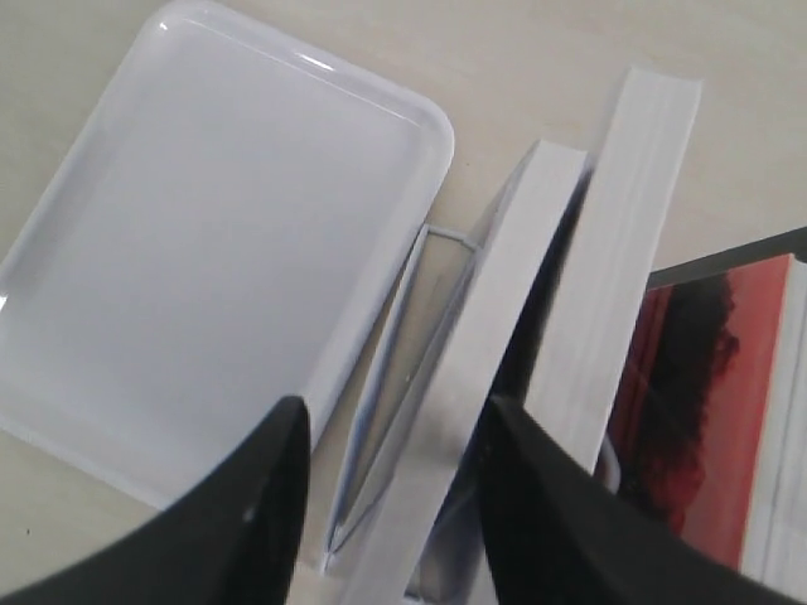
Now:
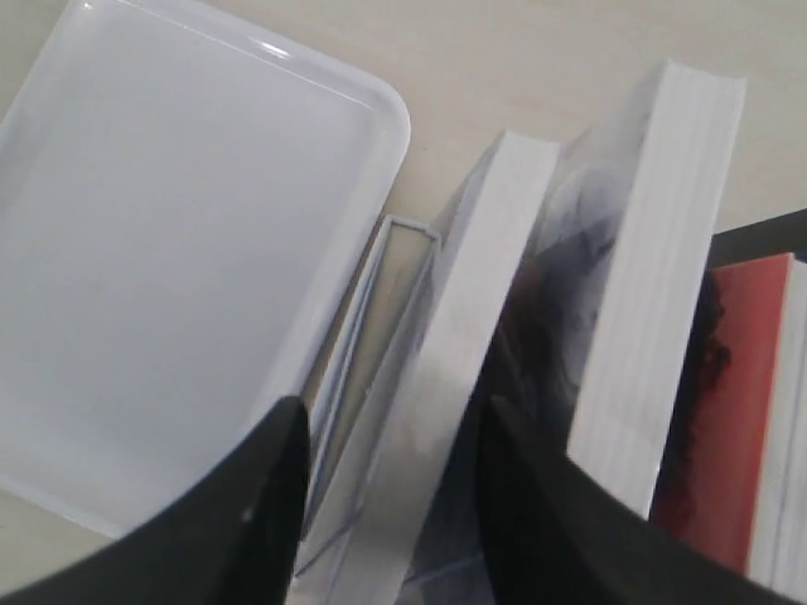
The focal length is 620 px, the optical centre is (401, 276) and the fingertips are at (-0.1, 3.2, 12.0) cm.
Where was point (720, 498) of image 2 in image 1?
[726, 466]
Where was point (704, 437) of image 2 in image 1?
[714, 415]
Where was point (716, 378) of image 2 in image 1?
[726, 364]
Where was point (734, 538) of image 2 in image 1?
[737, 500]
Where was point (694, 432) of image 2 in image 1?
[705, 411]
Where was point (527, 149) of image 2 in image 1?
[559, 157]
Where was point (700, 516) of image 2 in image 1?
[708, 483]
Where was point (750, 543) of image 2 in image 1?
[749, 511]
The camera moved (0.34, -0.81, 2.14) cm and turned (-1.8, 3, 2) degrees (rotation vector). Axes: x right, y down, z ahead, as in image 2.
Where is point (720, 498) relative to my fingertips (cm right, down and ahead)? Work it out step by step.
Same point in image 1: (726, 466)
Lens distortion: small
Corrected for the turn = (726, 466) rotated by (1.8, -3, -2) degrees = (689, 430)
Disparity in y = 430 - 498 = -68 px
Pixels from centre = 430 - 276 = 154 px
Depth = (focal length · move down - pixels from centre · move ahead) / disparity = (620 · (-0.81) - 154 · 2.14) / (-68) = (-502.2 - 329.56) / (-68) = -831.76 / (-68) = 12.2 cm
Right of the camera = (x - centre x) · depth / focal length = (720 - 401) · 12.2 / 620 = 6.3 cm
Down from the camera = (y - centre y) · depth / focal length = (498 - 276) · 12.2 / 620 = 4.4 cm
Offset = (right, down, depth) - fingertips = (6.3, 4.4, 12.2) - (-0.1, 3.2, 12.0) = (6.4, 1.2, 0.2) cm
Between the fingers? no
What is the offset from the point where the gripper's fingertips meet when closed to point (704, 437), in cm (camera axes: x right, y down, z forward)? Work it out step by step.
Same point in image 1: (714, 415)
Lens distortion: small
Corrected for the turn = (714, 415) rotated by (1.8, -3, -2) degrees = (677, 381)
Disparity in y = 381 - 437 = -56 px
Pixels from centre = 381 - 276 = 105 px
Depth = (focal length · move down - pixels from centre · move ahead) / disparity = (620 · (-0.81) - 105 · 2.14) / (-56) = (-502.2 - 224.7) / (-56) = -726.9 / (-56) = 13.0 cm
Right of the camera = (x - centre x) · depth / focal length = (704 - 401) · 13.0 / 620 = 6.4 cm
Down from the camera = (y - centre y) · depth / focal length = (437 - 276) · 13.0 / 620 = 3.4 cm
Offset = (right, down, depth) - fingertips = (6.4, 3.4, 13.0) - (-0.1, 3.2, 12.0) = (6.5, 0.2, 1.0) cm
Between the fingers? no
